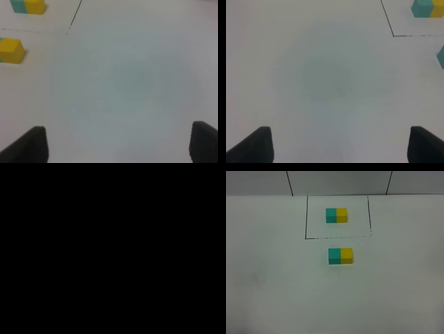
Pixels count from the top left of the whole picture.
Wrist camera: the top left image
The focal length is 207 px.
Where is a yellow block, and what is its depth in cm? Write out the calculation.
Pixel: (12, 49)
Opposite edges: (11, 63), (13, 38)
Size in pixels = √((13 − 11)² + (63 − 38)²) = 25 px
Real size ≈ 5.3 cm
Distance from the camera = focal length × real size / size in pixels = 207 × 5.3 / 25 = 43.9 cm
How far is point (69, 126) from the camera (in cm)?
36.6
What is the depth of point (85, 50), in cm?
49.0
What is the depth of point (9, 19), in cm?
55.6
